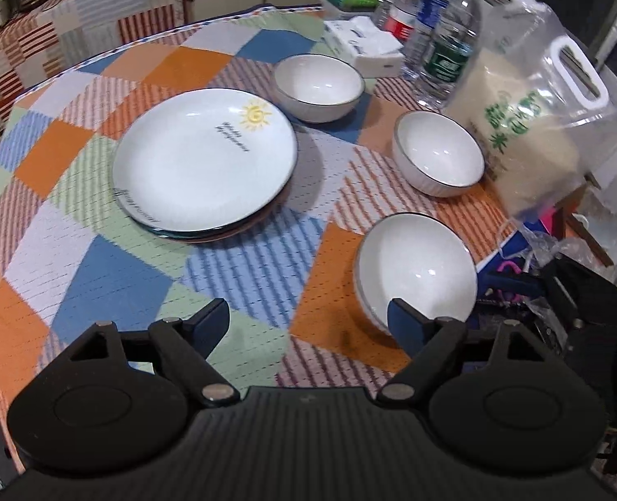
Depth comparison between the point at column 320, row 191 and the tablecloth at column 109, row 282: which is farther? the point at column 320, row 191
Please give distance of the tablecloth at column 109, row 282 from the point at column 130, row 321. roughly 51 mm
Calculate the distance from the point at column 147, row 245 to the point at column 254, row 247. roughly 117 mm
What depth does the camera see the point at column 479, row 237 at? roughly 345 mm
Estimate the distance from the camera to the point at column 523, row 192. roughly 318 mm
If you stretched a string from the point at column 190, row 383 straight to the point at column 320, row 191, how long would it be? roughly 297 mm
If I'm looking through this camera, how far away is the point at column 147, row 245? roughly 295 mm
